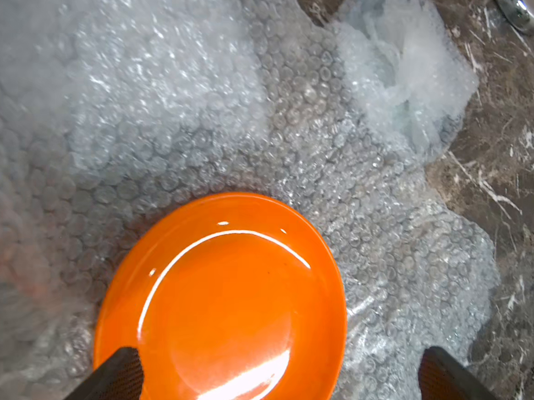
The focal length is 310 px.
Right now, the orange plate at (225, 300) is 10.5 cm from the gripper tips.
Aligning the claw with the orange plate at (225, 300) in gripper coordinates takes 3.3 cm to the left and 5.8 cm down.
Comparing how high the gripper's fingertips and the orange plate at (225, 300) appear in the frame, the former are lower.
